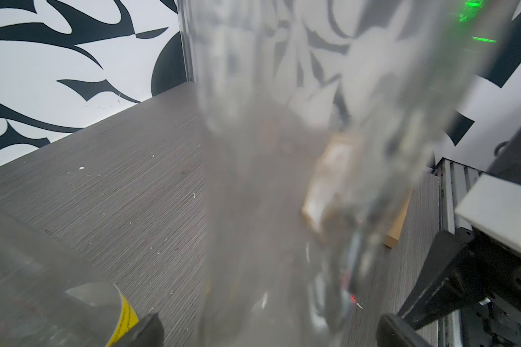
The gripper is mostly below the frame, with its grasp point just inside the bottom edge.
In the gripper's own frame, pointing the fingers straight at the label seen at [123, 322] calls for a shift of 10cm left and 6cm down.
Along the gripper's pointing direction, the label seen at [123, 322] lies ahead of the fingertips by 4cm.
